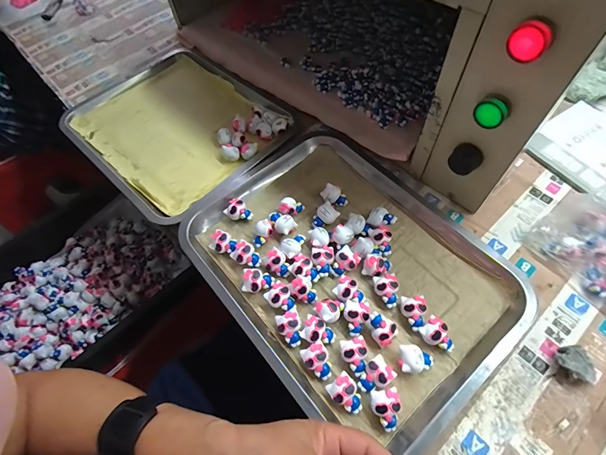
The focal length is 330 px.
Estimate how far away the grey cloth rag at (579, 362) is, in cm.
32.3
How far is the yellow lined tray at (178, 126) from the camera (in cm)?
54.7
